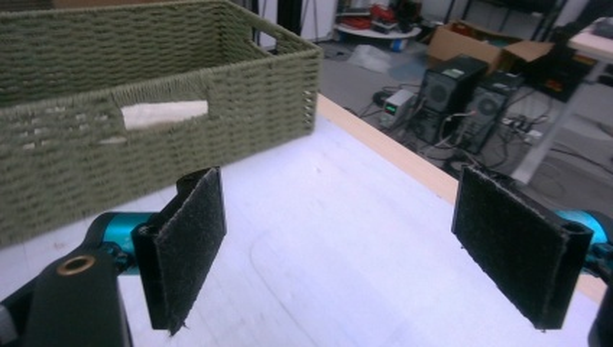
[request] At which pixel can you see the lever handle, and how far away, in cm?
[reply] Not visible.
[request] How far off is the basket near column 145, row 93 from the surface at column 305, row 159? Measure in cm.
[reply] Around 20.0 cm.
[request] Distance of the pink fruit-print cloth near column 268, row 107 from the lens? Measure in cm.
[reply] Not found.
